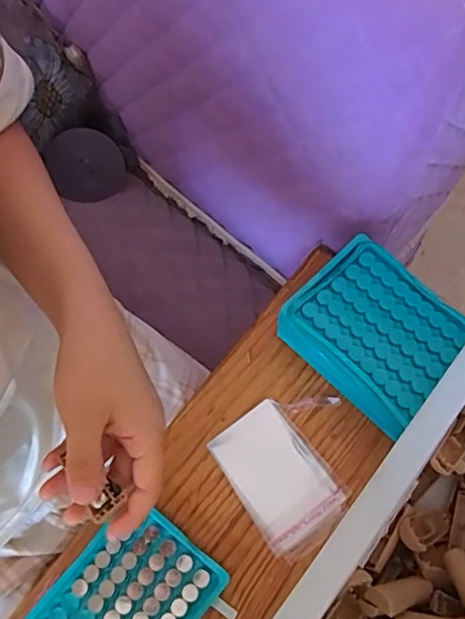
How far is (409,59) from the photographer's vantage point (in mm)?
332

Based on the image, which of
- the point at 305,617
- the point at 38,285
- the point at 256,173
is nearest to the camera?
the point at 305,617

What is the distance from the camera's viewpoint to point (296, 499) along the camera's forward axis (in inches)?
16.18

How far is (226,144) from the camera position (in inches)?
19.49

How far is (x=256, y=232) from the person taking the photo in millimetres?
566

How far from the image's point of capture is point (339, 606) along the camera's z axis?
34.3 centimetres

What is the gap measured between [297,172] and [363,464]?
9.49 inches

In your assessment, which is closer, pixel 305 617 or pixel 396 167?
pixel 305 617

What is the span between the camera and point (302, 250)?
0.529 metres

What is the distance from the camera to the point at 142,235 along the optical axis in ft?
1.992

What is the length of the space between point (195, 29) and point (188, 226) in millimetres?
228

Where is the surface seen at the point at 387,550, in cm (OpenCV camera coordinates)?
(10.4, 16.2, 36.5)

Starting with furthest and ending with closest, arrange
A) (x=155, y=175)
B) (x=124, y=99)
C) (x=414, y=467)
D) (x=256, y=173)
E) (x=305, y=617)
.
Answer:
(x=155, y=175), (x=124, y=99), (x=256, y=173), (x=414, y=467), (x=305, y=617)

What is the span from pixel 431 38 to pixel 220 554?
0.366 m

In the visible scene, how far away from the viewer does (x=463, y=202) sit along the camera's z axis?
1.091 meters

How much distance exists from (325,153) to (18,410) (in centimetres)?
30.1

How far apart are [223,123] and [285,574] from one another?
366mm

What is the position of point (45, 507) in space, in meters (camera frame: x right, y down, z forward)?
(-0.146, 0.155, 0.431)

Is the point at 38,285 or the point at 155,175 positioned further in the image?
the point at 155,175

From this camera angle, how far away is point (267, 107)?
17.08 inches

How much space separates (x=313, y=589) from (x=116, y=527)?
0.112 meters

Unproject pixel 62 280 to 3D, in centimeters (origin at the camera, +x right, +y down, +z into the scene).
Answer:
(-10.1, -1.7, 32.8)

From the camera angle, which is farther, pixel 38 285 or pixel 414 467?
pixel 38 285
